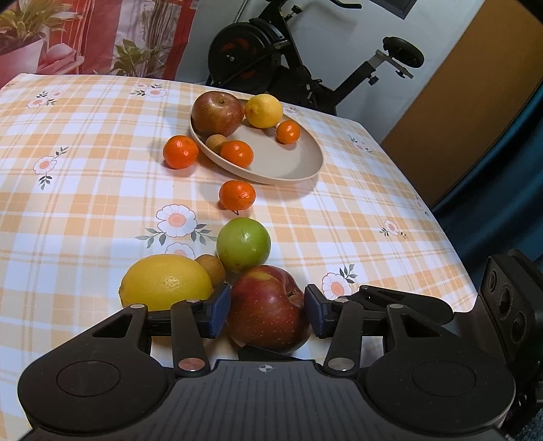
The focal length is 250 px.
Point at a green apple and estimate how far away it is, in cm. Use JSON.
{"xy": [243, 244], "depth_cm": 19.5}
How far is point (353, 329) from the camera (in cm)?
7.9
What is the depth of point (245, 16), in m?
1.19
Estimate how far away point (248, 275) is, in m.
0.16
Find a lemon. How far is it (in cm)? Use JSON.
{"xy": [166, 282], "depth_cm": 14.2}
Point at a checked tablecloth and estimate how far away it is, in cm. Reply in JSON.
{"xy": [85, 190], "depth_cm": 20.4}
